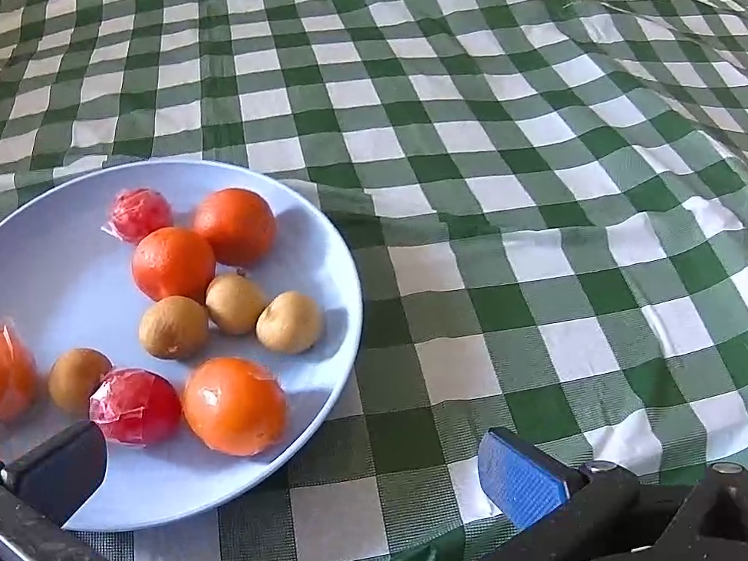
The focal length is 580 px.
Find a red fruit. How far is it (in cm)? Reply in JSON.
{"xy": [134, 407], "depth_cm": 20.8}
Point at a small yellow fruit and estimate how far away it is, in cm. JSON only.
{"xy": [236, 300], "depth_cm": 24.3}
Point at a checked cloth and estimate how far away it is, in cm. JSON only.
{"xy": [526, 30], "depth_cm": 43.2}
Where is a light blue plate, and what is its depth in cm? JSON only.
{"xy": [49, 272], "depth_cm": 28.5}
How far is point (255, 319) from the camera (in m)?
0.25
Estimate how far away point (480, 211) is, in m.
0.31
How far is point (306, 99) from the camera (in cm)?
38.6
